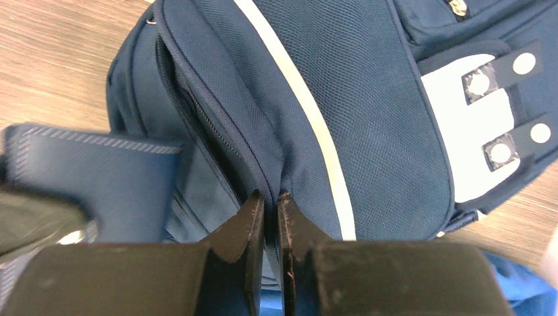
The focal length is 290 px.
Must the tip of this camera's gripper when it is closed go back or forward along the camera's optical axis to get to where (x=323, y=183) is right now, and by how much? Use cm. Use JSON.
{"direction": "forward", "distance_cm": 2.1}

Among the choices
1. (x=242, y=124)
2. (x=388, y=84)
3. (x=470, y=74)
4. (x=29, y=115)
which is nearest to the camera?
(x=242, y=124)

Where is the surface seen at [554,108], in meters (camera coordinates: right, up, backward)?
(0.228, 0.044, -0.231)

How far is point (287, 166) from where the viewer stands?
16.0 centimetres

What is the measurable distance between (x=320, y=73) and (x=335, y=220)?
91mm

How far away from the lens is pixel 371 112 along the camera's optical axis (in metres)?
0.189

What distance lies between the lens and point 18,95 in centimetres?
31.6

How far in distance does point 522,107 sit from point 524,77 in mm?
24

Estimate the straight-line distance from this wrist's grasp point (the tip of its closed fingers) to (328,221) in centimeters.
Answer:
4.7

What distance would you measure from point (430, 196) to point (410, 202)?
19 mm

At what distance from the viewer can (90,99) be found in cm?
32.5

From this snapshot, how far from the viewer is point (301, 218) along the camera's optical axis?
101mm

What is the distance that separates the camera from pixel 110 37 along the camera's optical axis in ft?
1.040

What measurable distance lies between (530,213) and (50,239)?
57.7 cm

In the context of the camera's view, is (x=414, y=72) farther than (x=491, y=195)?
No

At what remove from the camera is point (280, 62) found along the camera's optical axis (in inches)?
6.45

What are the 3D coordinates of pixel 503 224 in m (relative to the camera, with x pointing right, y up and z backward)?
(0.342, -0.095, -0.423)

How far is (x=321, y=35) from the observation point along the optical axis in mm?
175

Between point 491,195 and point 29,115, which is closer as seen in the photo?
point 491,195

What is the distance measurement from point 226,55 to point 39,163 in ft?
0.332

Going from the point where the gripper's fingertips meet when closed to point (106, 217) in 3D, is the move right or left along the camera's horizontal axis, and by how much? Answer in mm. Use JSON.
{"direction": "left", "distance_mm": 85}

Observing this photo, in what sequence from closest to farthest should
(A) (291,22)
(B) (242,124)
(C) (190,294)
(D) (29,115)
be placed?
(C) (190,294) < (B) (242,124) < (A) (291,22) < (D) (29,115)

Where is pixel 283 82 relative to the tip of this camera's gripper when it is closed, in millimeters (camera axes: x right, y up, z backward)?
(8, 63, -14)

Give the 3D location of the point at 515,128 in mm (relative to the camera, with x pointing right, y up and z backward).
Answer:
(199, 28, -233)

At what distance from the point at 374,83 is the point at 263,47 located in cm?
7.9

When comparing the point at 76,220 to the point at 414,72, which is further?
the point at 414,72

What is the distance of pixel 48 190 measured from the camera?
13.0cm
